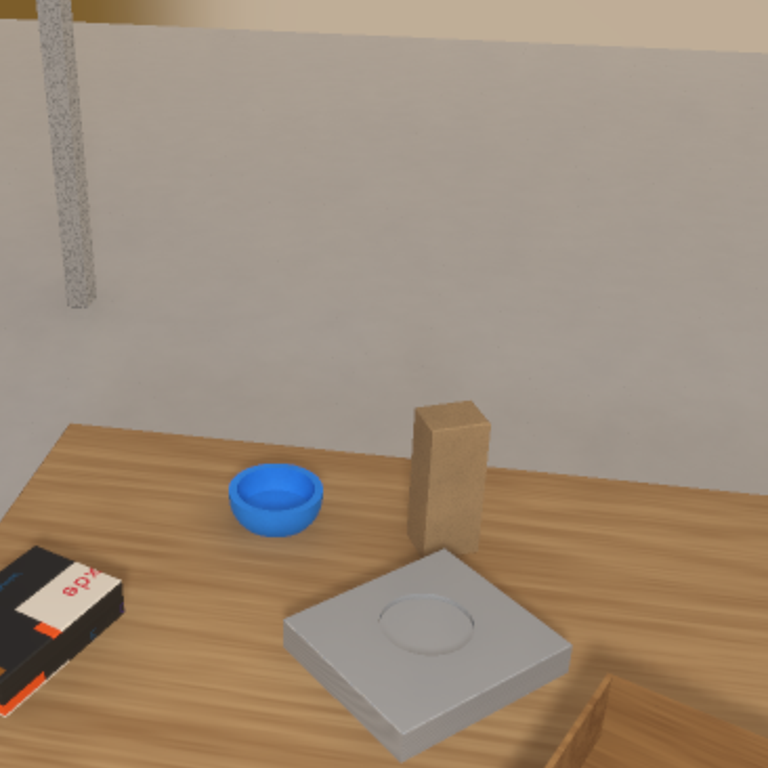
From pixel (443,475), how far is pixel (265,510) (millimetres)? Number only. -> 96
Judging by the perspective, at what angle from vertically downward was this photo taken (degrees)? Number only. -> 62
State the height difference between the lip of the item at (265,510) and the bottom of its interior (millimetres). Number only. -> 13
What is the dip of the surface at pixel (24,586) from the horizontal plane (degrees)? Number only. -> 0
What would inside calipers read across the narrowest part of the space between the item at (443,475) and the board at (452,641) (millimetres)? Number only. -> 12
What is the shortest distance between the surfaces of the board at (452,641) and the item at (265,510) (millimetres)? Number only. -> 64
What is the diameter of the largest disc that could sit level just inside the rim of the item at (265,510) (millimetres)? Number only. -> 42
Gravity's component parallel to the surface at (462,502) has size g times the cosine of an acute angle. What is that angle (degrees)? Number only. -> 0
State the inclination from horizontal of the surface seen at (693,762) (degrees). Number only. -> 89
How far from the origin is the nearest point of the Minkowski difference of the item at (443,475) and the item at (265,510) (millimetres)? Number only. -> 46
